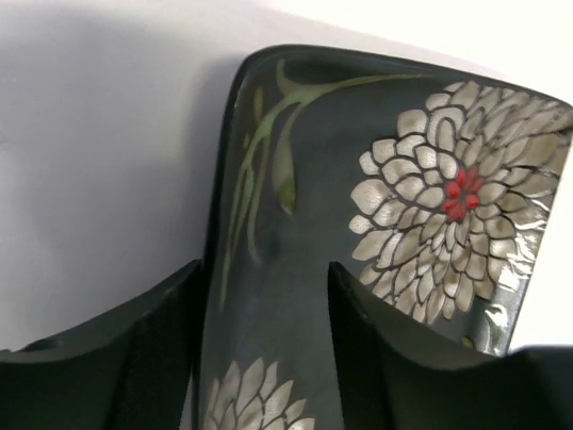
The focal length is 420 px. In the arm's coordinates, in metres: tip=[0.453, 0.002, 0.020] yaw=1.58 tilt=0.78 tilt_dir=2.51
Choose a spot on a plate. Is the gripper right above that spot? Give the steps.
Plate: at (420, 196)
Going straight down, the gripper lands at: (263, 268)
Error right in the picture ≈ 0.082 m
Error up in the picture ≈ 0.016 m
Picture right, in the arm's axes = (cos(yaw), sin(yaw)) = (cos(1.58), sin(1.58)) = (-0.009, 1.000)
Picture up, in the arm's axes = (-sin(yaw), cos(yaw)) = (-1.000, -0.009)
Move = error right × picture right + error up × picture up = 0.082 × (-0.009, 1.000) + 0.016 × (-1.000, -0.009) = (-0.017, 0.082) m
New position = tip + move = (0.453, 0.002) + (-0.017, 0.082) = (0.436, 0.084) m
Length of the move = √((-0.017)² + 0.082²) = 0.084 m
Lined up (within 0.02 m)? 0.084 ≥ 0.02, so no
